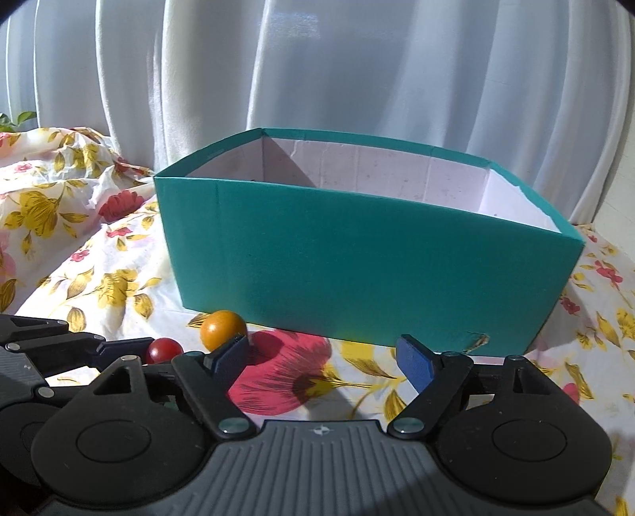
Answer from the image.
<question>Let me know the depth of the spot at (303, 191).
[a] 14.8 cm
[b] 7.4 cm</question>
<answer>a</answer>
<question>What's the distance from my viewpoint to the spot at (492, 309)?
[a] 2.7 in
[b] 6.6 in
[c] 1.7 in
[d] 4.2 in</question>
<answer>b</answer>
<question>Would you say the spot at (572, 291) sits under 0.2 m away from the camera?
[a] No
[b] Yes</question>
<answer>a</answer>
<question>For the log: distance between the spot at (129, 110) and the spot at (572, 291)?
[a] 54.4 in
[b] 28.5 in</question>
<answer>b</answer>
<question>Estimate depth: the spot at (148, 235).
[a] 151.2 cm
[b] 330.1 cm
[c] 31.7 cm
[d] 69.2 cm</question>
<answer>c</answer>
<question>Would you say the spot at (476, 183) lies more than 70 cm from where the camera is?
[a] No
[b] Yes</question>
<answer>a</answer>
